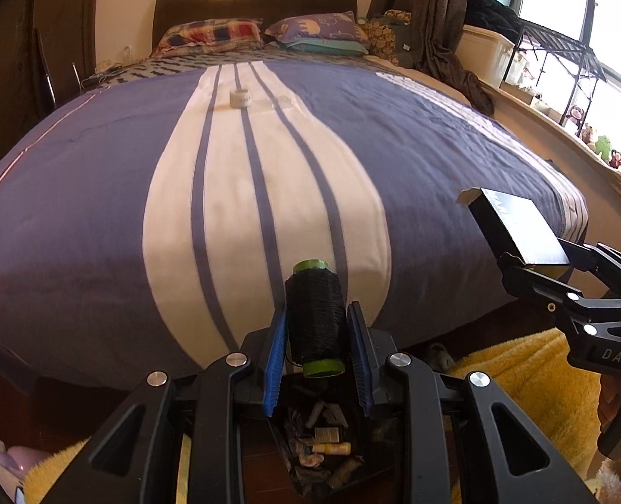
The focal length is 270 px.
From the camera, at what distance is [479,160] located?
327 millimetres

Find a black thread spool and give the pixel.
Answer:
[315, 317]

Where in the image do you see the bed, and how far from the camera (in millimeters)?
(405, 147), 294 millimeters

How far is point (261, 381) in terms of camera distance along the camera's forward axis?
0.07 meters

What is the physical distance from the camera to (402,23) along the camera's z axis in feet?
3.81

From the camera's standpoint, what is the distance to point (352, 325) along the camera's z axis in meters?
0.10

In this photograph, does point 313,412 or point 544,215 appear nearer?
point 544,215

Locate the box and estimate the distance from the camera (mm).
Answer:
(517, 229), 136 mm

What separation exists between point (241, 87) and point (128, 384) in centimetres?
55.5

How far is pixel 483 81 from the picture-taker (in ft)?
2.98

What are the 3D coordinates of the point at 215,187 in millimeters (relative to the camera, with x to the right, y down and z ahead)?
(-80, -53, 208)

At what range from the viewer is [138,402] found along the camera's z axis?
0.05 meters

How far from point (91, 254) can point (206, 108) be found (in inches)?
11.93

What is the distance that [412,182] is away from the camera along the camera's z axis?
246mm

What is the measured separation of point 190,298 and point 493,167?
17.05 inches

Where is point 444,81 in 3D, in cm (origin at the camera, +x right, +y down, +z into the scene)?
(69.7, -88.8, 104.8)

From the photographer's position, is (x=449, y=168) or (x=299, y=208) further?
(x=449, y=168)

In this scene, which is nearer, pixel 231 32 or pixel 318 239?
pixel 318 239

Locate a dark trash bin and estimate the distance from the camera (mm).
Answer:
(319, 448), 441 mm

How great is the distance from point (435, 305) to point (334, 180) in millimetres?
184

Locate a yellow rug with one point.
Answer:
[526, 392]

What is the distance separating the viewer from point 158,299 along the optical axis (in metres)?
0.18

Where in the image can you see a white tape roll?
[239, 97]
